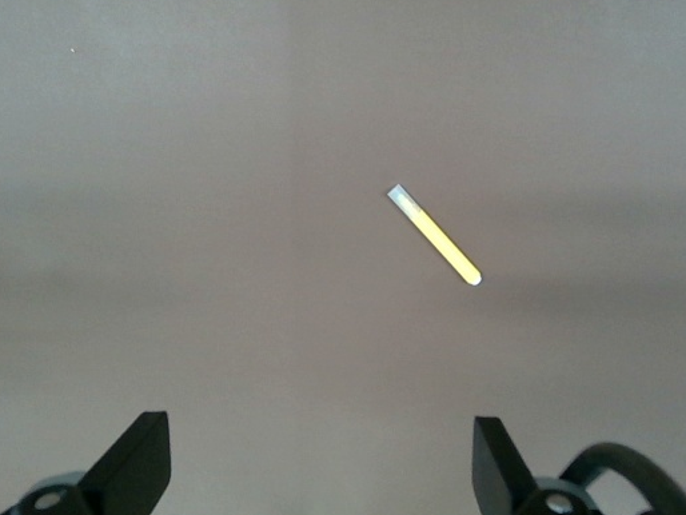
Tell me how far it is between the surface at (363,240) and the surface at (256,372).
0.200 metres

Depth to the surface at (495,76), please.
0.477 metres

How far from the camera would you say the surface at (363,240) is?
0.538 metres

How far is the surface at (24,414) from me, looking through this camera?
0.641 metres

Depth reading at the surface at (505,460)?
0.122 metres

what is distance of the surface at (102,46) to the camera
0.499 metres

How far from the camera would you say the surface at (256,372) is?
0.598 metres

